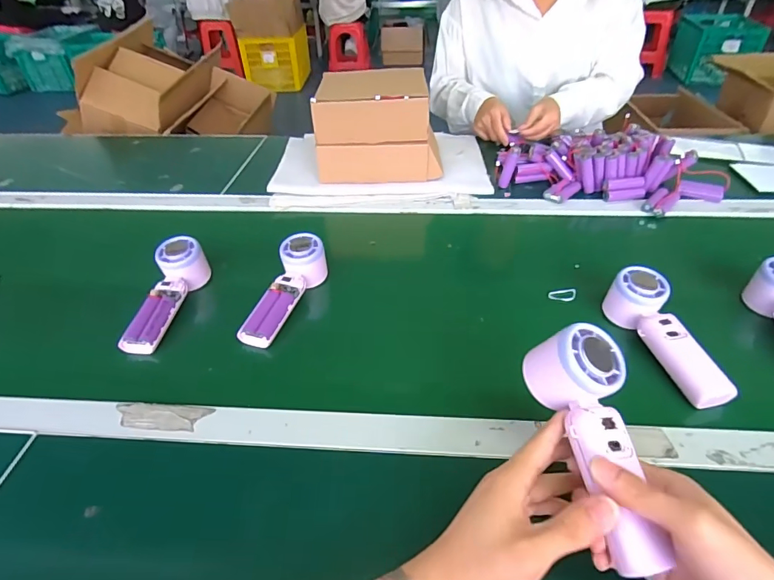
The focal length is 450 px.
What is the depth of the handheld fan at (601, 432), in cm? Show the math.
Edges: (558, 331), (671, 569)
Real size ≈ 19.2 cm
Size in the image = √((671 − 558)² + (569 − 331)²) = 263 px
Depth = focal length × real size / size in the image = 450 × 19.2 / 263 = 32.9 cm
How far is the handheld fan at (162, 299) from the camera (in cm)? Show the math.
Edges: (193, 238), (146, 355)
Real size ≈ 16.0 cm
Size in the image = √((193 − 146)² + (355 − 238)²) = 126 px
Depth = focal length × real size / size in the image = 450 × 16.0 / 126 = 57.1 cm
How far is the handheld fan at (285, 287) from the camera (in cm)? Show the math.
Edges: (315, 234), (260, 348)
Real size ≈ 16.2 cm
Size in the image = √((315 − 260)² + (348 − 234)²) = 127 px
Depth = focal length × real size / size in the image = 450 × 16.2 / 127 = 57.4 cm
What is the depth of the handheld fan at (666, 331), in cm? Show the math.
Edges: (615, 276), (735, 397)
Real size ≈ 18.4 cm
Size in the image = √((735 − 615)² + (397 − 276)²) = 170 px
Depth = focal length × real size / size in the image = 450 × 18.4 / 170 = 48.7 cm
